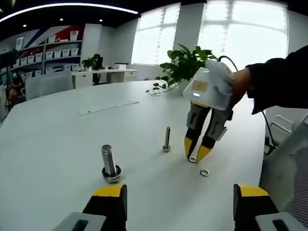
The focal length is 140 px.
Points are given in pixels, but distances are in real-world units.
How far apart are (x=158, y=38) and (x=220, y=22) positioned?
178.6cm

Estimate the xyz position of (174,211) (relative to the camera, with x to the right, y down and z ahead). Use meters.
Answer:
(0.026, 0.142, 0.165)

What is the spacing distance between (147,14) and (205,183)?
15.636ft

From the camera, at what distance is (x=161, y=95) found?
2.803ft

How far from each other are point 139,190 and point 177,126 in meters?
0.277

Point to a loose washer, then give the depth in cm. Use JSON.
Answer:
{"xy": [206, 173], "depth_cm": 24.4}

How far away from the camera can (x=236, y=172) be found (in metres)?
0.241

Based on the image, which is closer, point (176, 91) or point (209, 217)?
point (209, 217)

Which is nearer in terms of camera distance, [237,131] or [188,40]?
[237,131]

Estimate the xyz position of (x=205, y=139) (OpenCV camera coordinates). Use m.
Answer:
(0.099, 0.046, 0.252)

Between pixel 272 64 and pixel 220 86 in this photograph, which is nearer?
pixel 220 86

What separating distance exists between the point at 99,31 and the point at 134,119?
17.562 feet

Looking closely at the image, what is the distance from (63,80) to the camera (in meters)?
0.900

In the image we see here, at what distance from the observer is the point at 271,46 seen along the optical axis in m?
1.471

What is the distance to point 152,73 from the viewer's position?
3.631 meters

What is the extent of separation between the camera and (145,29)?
3.680 m

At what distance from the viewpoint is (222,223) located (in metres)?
0.136

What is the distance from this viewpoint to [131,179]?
0.225 meters

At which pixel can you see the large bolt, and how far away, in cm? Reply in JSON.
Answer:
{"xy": [110, 162], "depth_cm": 20.3}
